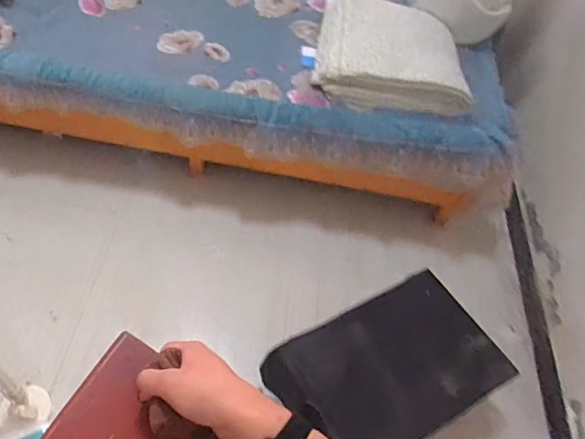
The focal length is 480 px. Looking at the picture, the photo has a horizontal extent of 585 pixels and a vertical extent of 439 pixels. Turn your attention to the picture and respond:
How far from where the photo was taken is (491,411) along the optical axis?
1468mm

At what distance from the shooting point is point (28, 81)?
1395mm

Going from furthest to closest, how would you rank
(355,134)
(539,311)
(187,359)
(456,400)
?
(539,311)
(355,134)
(456,400)
(187,359)

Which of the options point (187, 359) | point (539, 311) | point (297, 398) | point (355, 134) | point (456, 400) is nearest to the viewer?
point (187, 359)

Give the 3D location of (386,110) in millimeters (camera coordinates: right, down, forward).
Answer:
(280, -330, 1491)

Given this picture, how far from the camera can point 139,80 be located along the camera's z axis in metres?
1.433

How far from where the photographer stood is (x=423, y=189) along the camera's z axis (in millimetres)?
1682

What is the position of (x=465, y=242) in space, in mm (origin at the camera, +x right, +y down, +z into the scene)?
(636, 86, 1860)

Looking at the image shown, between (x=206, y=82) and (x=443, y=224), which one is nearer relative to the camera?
(x=206, y=82)

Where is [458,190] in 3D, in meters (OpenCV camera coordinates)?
(0.538, -0.094, 1.643)

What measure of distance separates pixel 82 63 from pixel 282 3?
0.740 m

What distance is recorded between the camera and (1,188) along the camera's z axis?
1.607 m

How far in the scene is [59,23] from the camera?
1.447 metres

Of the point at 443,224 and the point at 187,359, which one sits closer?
the point at 187,359

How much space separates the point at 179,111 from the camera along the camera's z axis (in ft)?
4.882

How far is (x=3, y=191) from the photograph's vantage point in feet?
5.256

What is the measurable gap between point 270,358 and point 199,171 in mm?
728

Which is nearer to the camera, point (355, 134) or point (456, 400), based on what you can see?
point (456, 400)

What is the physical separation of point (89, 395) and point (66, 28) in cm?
136.6

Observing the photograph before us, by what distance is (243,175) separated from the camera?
1.710 metres

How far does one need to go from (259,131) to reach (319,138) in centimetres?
19.4

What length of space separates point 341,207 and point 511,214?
58.8 centimetres

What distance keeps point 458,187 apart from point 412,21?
554mm
